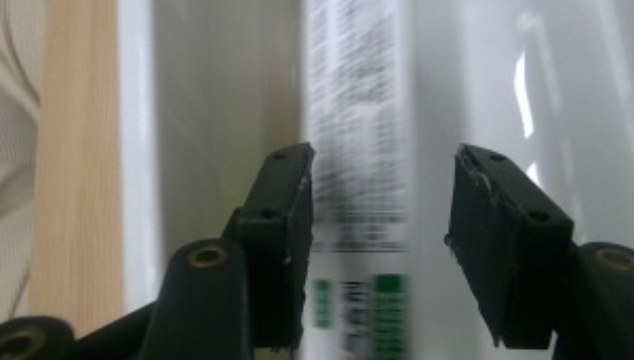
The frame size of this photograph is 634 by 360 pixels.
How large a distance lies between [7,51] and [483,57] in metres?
0.29

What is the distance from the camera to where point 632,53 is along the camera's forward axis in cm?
20.3

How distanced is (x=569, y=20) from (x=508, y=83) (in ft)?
0.14

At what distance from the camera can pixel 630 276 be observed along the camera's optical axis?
0.06 metres

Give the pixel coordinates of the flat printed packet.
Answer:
(357, 121)

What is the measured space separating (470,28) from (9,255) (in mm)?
292

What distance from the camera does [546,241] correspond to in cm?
7.1

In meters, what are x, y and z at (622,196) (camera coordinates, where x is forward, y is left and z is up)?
(0.196, -0.136, -0.008)

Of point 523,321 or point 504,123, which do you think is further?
point 504,123

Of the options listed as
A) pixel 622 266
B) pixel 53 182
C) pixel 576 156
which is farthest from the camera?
pixel 53 182

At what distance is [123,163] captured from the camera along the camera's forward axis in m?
0.23

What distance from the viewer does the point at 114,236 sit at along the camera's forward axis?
8.75 inches

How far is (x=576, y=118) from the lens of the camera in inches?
7.99

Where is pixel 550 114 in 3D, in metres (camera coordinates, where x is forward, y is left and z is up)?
(0.205, -0.108, 0.030)

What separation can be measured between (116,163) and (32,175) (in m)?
0.12

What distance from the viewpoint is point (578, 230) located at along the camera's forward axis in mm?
196

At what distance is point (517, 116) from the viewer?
0.677 ft
